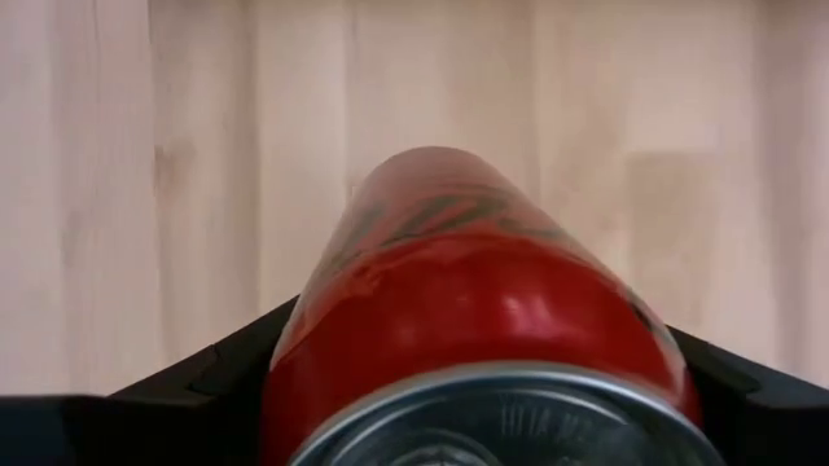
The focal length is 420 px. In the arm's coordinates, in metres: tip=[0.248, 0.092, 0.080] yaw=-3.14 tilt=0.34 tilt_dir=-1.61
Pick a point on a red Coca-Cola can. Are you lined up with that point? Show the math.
Red Coca-Cola can: pixel (473, 354)
Going straight down, the gripper lands at: (452, 307)
Gap right in the image ≈ -0.003 m
Gap up in the image ≈ 0.004 m
Image right, in the arm's axes = (cos(yaw), sin(yaw)) = (cos(-3.14), sin(-3.14)) = (-1.000, -0.002)
Image up, in the arm's axes = (-sin(yaw), cos(yaw)) = (0.002, -1.000)
Move = gap right * image right + gap up * image up = -0.003 * (-1.000, -0.002) + 0.004 * (0.002, -1.000) = (0.003, -0.004) m
Target = tip + move = (0.248, 0.092) + (0.003, -0.004) = (0.251, 0.088) m
Length of the move = sqrt(0.003^2 + (-0.004)^2) = 0.005 m
Lined up (within 0.02 m)? 0.005 < 0.02, so yes
